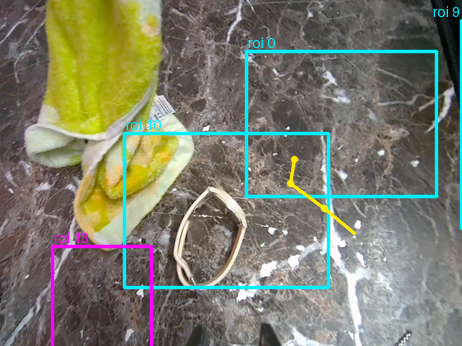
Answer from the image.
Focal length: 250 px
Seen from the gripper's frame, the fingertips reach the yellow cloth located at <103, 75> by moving 94 millimetres to the left, 78 millimetres up and 140 millimetres forward.
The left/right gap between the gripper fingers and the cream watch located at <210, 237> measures 17 millimetres to the left.
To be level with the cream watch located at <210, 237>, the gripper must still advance 108 millimetres.
